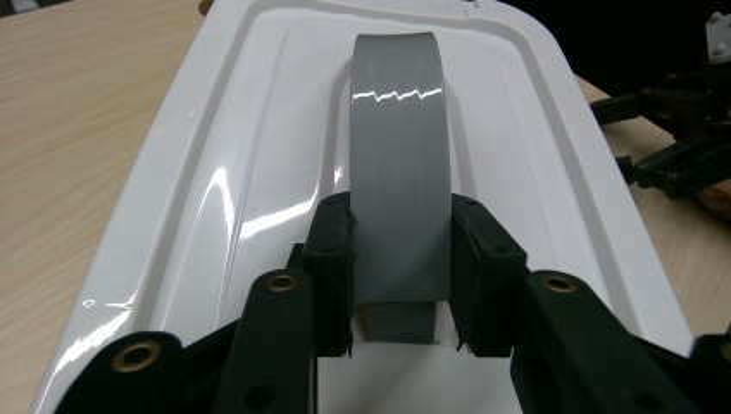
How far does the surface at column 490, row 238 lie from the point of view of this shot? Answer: approximately 8.1 cm
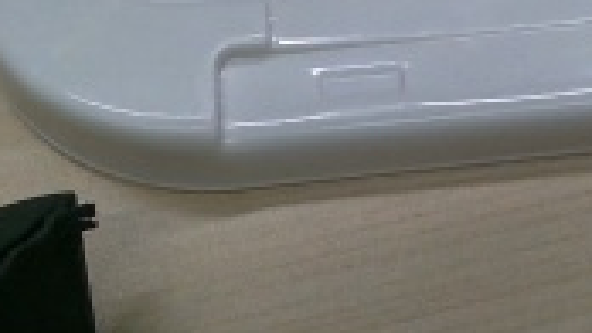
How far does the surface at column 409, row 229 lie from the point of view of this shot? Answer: approximately 10.3 cm
